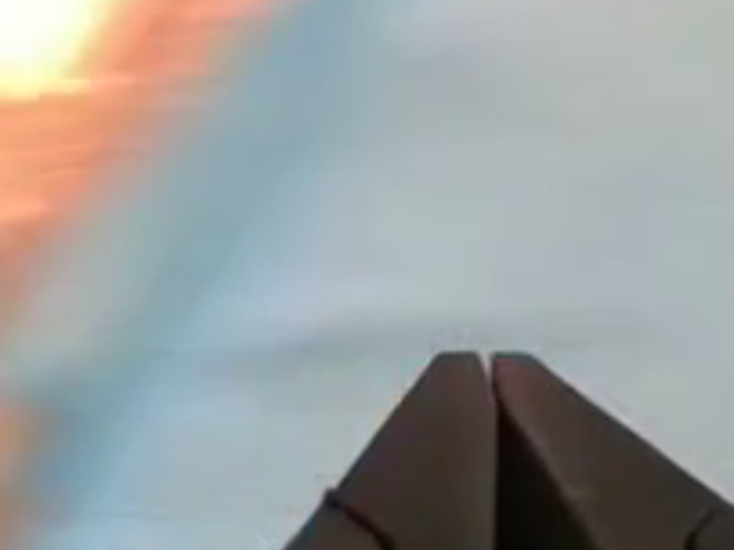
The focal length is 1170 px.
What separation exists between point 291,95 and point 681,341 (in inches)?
2.87

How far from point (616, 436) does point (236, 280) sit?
9.9 centimetres

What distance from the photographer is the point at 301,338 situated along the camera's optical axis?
177 millimetres

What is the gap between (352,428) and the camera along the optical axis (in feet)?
0.579

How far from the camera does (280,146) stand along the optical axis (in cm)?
18.1

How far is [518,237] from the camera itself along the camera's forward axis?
0.185 meters

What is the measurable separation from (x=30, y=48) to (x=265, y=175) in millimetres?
50

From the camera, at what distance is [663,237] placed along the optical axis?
189 millimetres

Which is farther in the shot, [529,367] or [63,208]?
[63,208]

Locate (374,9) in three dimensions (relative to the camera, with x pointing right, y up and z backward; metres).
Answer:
(0.001, 0.043, -0.188)

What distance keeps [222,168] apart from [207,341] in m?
0.027

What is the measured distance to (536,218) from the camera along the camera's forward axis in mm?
187

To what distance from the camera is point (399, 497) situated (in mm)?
76

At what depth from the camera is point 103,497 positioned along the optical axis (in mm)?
169

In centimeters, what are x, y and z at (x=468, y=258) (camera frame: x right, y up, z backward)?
(1.6, 0.3, -18.4)

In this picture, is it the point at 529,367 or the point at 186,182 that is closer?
the point at 529,367

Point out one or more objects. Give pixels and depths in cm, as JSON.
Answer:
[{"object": "blue top towel", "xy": [663, 164], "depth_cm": 19.1}]
